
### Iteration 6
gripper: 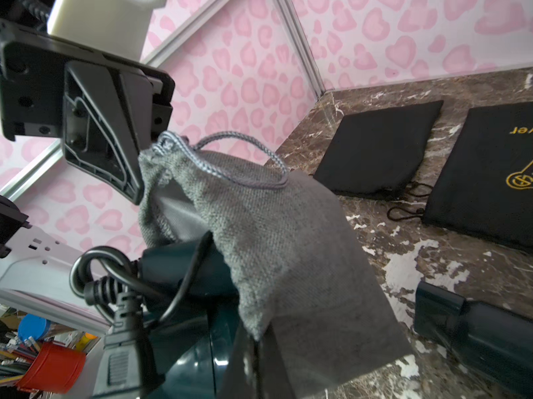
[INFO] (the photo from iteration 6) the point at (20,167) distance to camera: 0.460 m.

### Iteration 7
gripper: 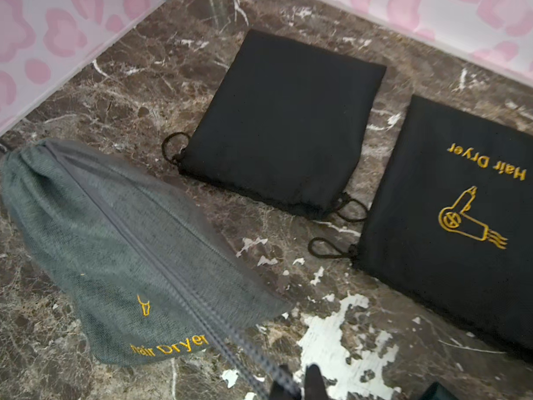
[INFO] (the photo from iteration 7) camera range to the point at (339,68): 0.410 m.

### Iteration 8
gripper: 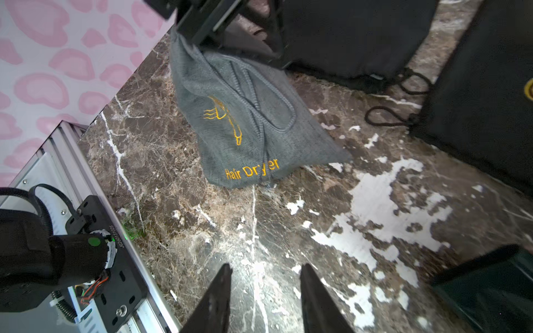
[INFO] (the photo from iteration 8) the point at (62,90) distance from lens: 0.388 m.
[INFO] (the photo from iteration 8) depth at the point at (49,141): 0.409 m.
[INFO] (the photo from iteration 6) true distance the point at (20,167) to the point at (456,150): 0.867 m.
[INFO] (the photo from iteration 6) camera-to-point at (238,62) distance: 0.677 m.
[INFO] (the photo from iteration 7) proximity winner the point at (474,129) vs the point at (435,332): The point at (435,332).
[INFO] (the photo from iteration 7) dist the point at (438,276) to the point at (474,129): 0.190 m.
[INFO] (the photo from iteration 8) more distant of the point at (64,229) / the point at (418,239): The point at (64,229).
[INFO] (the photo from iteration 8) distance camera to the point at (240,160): 0.213 m.
